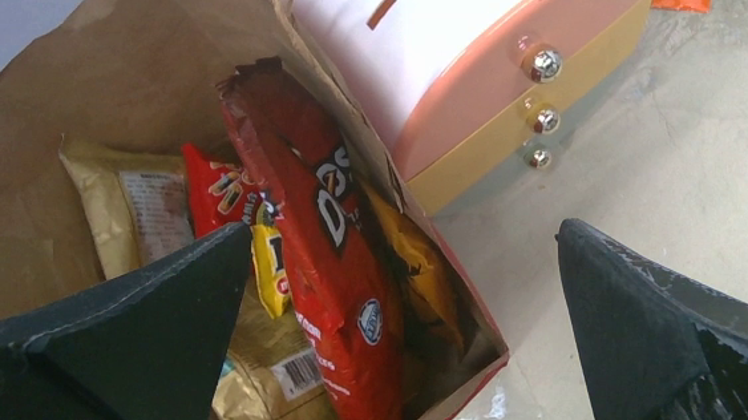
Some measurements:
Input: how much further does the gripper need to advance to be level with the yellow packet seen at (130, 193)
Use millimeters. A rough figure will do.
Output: ~130 millimeters
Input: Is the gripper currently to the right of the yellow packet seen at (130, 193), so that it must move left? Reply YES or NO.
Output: YES
